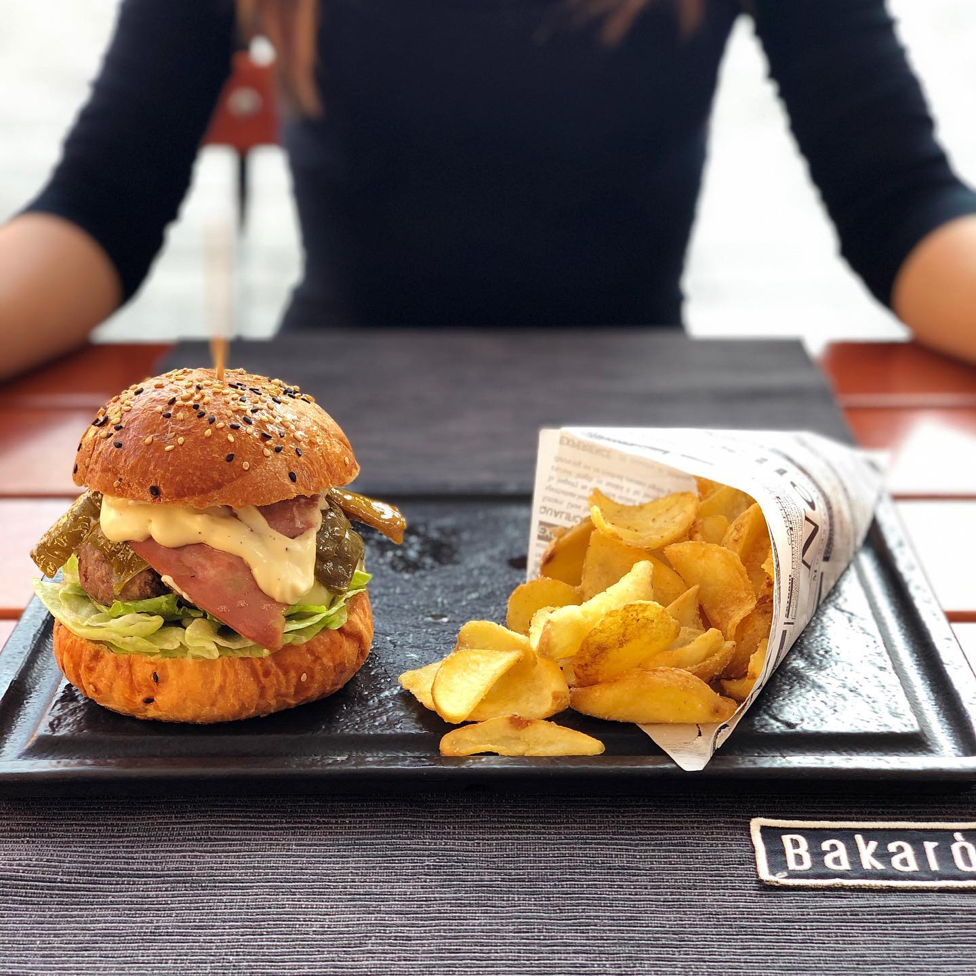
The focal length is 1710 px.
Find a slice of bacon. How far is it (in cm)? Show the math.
Location: (219, 589)
Edge pixels: (131, 541), (283, 632)
Apparent size = sqrt((283 - 131)^2 + (632 - 541)^2) = 177 px
Physical size ≈ 5.7 cm
Distance from the camera = focal length * physical size / apparent size = 1710 * 5.7 / 177 = 55.1 cm
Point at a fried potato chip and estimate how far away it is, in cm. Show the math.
Location: (653, 699)
Edge pixels: (569, 697), (735, 703)
Apparent size = sqrt((735 - 569)^2 + (703 - 697)^2) = 166 px
Physical size ≈ 5.2 cm
Distance from the camera = focal length * physical size / apparent size = 1710 * 5.2 / 166 = 53.6 cm
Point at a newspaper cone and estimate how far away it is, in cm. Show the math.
Location: (747, 463)
Edge pixels: (540, 451), (850, 559)
Apparent size = sqrt((850 - 540)^2 + (559 - 451)^2) = 328 px
Physical size ≈ 12.0 cm
Distance from the camera = focal length * physical size / apparent size = 1710 * 12.0 / 328 = 62.6 cm
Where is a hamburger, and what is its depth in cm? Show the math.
Location: (210, 554)
Edge pixels: (169, 720), (254, 378)
Apparent size = sqrt((254 - 169)^2 + (720 - 378)^2) = 352 px
Physical size ≈ 11.5 cm
Distance from the camera = focal length * physical size / apparent size = 1710 * 11.5 / 352 = 55.9 cm
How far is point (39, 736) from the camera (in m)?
0.546
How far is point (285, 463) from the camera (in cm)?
56.0
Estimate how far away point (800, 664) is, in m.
0.591
